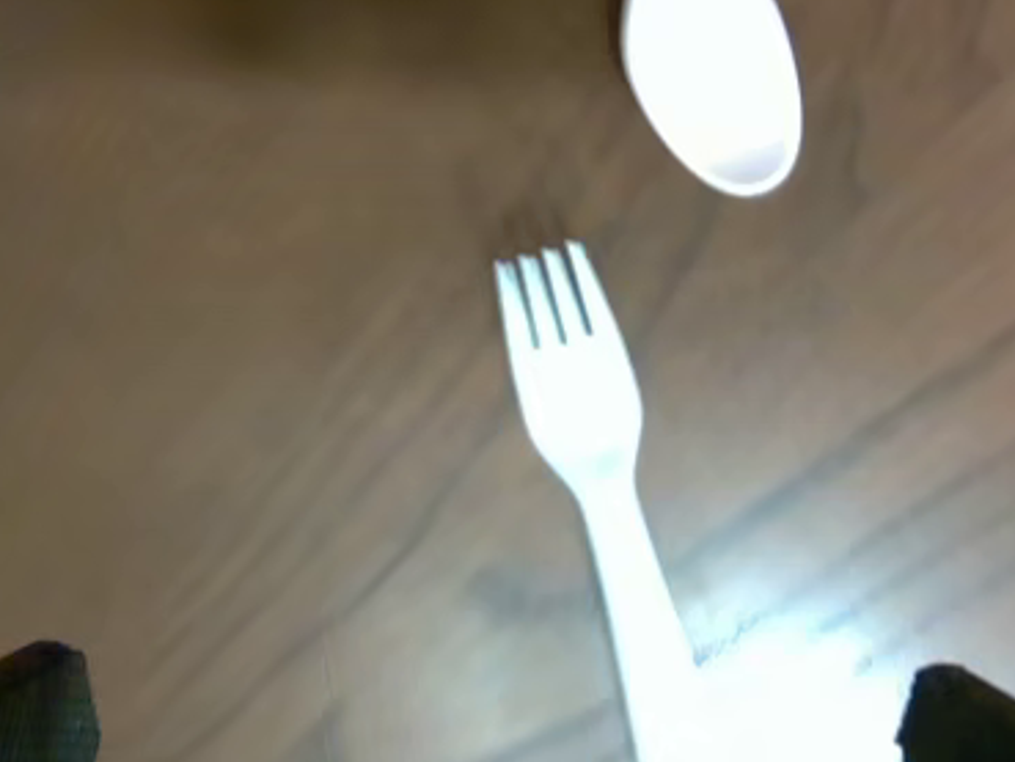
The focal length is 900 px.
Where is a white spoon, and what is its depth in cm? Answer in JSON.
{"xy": [702, 34], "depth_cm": 18.2}
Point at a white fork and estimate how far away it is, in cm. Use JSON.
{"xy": [562, 334], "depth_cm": 19.8}
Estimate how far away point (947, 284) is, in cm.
19.2
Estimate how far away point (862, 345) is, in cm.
19.6
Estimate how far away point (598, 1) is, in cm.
18.3
